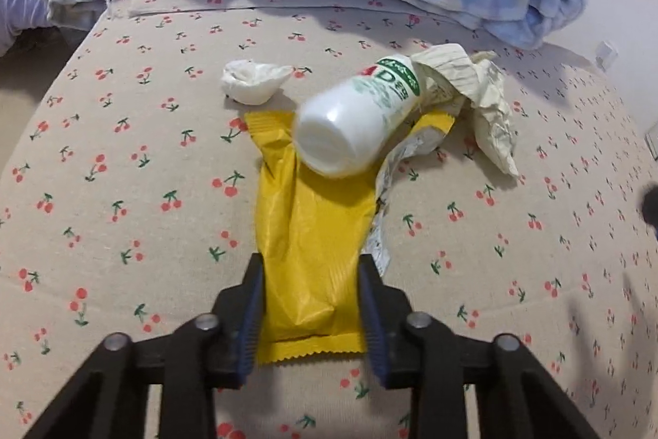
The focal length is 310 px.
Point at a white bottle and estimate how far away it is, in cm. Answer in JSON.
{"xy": [341, 128], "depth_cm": 11.9}
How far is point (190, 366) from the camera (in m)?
0.060
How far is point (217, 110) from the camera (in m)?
0.174
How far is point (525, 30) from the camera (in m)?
0.226
